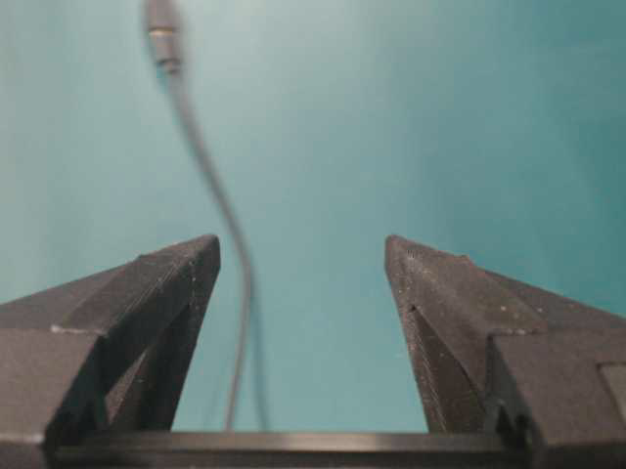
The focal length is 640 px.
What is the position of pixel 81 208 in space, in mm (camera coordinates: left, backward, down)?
(116, -325, -18)

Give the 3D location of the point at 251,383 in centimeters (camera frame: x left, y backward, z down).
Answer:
(2.7, -30.2, 6.7)

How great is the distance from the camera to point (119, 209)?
0.33 meters

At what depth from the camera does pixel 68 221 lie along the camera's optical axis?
1.061 feet

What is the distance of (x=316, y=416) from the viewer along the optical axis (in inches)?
11.83

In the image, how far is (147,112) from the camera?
338 mm

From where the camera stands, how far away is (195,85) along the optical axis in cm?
33.9

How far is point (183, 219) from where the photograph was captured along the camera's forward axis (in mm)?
325

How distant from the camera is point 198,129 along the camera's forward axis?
0.33 m

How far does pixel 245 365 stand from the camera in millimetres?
304

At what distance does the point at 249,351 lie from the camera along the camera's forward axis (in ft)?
1.00
